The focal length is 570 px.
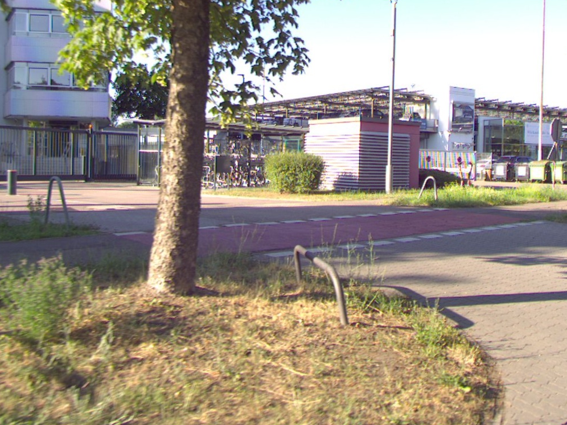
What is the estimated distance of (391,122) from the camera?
21601 mm

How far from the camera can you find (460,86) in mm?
61671

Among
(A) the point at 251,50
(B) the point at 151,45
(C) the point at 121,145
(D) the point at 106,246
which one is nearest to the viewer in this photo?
(B) the point at 151,45

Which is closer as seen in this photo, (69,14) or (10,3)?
(10,3)

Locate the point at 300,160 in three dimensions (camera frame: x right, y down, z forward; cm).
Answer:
(65, -189, 2087)

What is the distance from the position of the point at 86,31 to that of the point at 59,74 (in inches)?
35.4

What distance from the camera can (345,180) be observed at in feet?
76.8

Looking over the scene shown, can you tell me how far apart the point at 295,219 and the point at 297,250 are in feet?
10.9

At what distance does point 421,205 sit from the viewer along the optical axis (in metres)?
14.6

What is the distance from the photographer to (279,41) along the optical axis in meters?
5.56

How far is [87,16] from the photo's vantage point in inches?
226

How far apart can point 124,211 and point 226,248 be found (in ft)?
19.4

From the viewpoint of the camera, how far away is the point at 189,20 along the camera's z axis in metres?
4.58

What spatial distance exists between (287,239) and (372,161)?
1491cm

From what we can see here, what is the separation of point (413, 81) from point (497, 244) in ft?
197

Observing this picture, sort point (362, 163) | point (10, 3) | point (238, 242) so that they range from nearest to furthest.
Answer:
1. point (10, 3)
2. point (238, 242)
3. point (362, 163)

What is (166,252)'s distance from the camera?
7442mm

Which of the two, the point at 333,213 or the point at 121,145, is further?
the point at 121,145

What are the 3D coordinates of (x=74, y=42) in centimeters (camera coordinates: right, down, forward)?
(-226, -176, 598)

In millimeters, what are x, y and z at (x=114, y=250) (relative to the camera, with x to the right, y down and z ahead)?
(-1922, 411, 6487)

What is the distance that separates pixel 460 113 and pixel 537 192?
44.9m

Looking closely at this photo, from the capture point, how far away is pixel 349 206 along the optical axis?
14088 mm

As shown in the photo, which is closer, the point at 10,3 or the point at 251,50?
the point at 10,3
